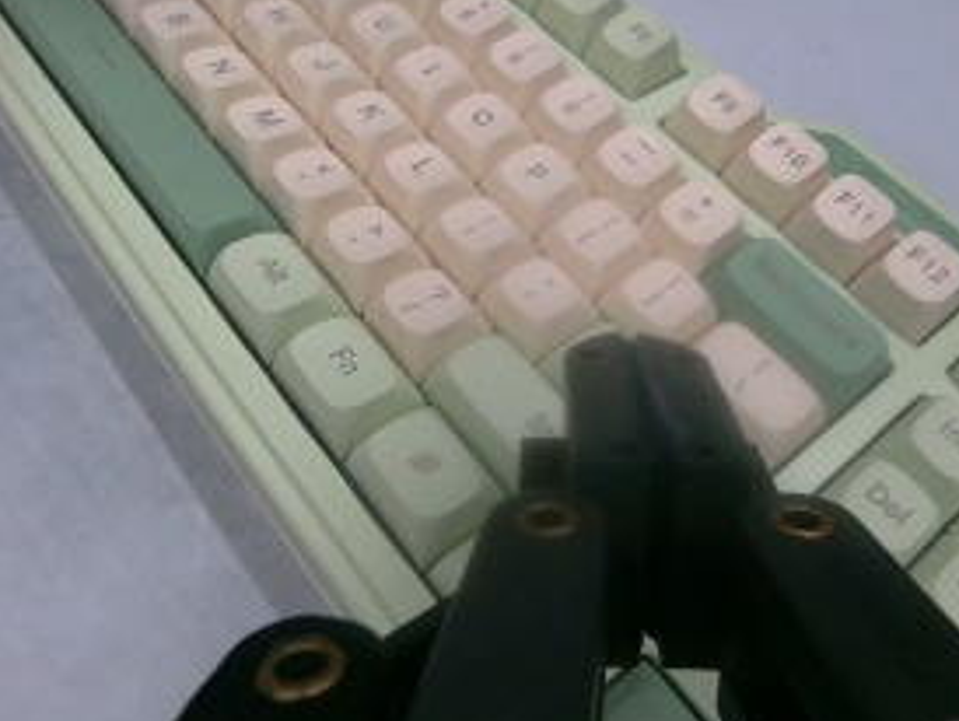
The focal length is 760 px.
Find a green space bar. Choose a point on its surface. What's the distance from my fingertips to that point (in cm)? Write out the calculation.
Where the fingertips would meet: pixel (625, 422), depth ≈ 11.2 cm
Green space bar: pixel (204, 204), depth ≈ 14.3 cm
Ahead = object depth - fingertip depth = 14.3 - 11.2 = 3.1 cm
Right of the fingertips ≈ -7.7 cm
Down from the fingertips ≈ -3.9 cm
Straight-line distance = √(ahead² + right² + down²) = √(3.1² + (-7.7)² + (-3.9)²) = 9.2 cm
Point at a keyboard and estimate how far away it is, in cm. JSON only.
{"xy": [411, 169], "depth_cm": 15.4}
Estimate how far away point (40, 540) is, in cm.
13.2
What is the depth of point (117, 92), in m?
0.154
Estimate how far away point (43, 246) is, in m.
0.165
